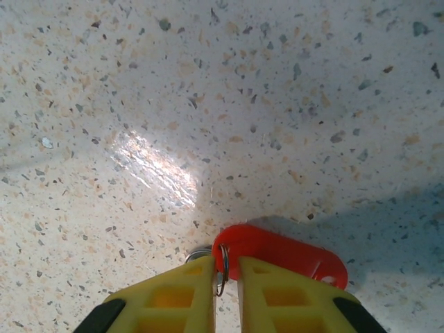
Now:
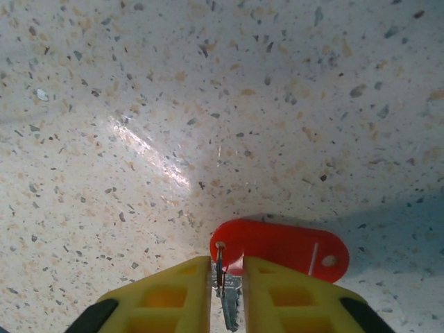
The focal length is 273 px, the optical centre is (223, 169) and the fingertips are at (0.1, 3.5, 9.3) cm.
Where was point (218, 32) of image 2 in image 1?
[206, 86]
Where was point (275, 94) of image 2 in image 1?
[261, 141]
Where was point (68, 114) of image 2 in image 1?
[70, 159]
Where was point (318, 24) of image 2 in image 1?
[297, 78]
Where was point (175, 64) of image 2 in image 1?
[167, 115]
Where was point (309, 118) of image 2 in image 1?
[294, 162]
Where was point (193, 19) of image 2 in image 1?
[182, 75]
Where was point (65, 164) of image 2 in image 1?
[68, 204]
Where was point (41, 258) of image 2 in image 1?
[46, 292]
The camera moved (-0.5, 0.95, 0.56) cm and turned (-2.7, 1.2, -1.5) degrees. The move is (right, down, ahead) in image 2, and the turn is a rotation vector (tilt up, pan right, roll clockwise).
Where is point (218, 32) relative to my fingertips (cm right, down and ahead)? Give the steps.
Same point in image 1: (206, 86)
Lens distortion: small
With the camera's turn undone = (206, 86) rotated by (2.7, -1.2, 1.5) degrees = (202, 71)
Parallax in y = 71 - 32 = 39 px
Pixels from centre = 71 - 169 = -98 px
Depth = (focal length * move down - pixels from centre * move ahead) / parallax = (273 * 0.95 - (-98) * 0.56) / 39 = (259.35 - (-54.88)) / 39 = 314.23 / 39 = 8.1 cm
Right of the camera = (x - centre x) * depth / focal length = (218 - 223) * 8.1 / 273 = -0.1 cm
Down from the camera = (y - centre y) * depth / focal length = (32 - 169) * 8.1 / 273 = -4.1 cm
From the fingertips = (right, down, depth) - fingertips = (-0.1, -4.1, 8.1) - (0.1, 3.5, 9.3) = (-0.2, -7.6, -1.2) cm
Between the fingers? no
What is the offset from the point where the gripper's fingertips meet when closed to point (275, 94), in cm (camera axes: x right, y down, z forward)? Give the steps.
Same point in image 1: (261, 141)
Lens distortion: small
With the camera's turn undone = (261, 141) rotated by (2.7, -1.2, 1.5) degrees = (256, 129)
Parallax in y = 129 - 94 = 35 px
Pixels from centre = 129 - 169 = -40 px
Depth = (focal length * move down - pixels from centre * move ahead) / parallax = (273 * 0.95 - (-40) * 0.56) / 35 = (259.35 - (-22.4)) / 35 = 281.75 / 35 = 8.1 cm
Right of the camera = (x - centre x) * depth / focal length = (275 - 223) * 8.1 / 273 = 1.5 cm
Down from the camera = (y - centre y) * depth / focal length = (94 - 169) * 8.1 / 273 = -2.2 cm
From the fingertips = (right, down, depth) - fingertips = (1.5, -2.2, 8.1) - (0.1, 3.5, 9.3) = (1.4, -5.7, -1.2) cm
Between the fingers? no
